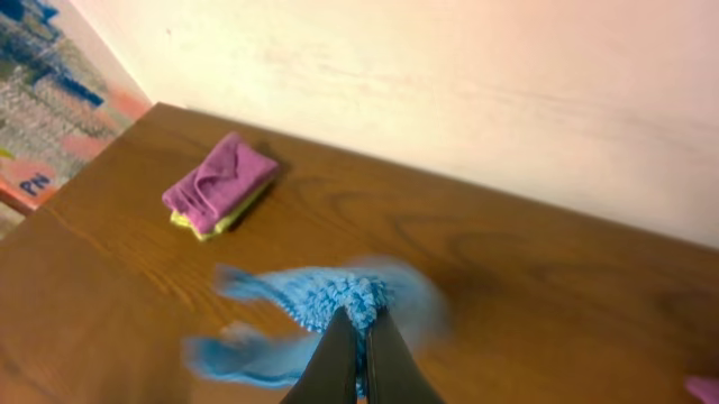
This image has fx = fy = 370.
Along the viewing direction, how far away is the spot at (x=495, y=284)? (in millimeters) 456 mm
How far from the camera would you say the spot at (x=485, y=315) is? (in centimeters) 43.5 cm
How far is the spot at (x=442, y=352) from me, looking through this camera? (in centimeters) 42.1 cm
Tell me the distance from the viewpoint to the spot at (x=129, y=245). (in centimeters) 63.4 cm
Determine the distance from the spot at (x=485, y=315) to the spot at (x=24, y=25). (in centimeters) 115.9 cm
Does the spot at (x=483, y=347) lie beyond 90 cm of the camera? no
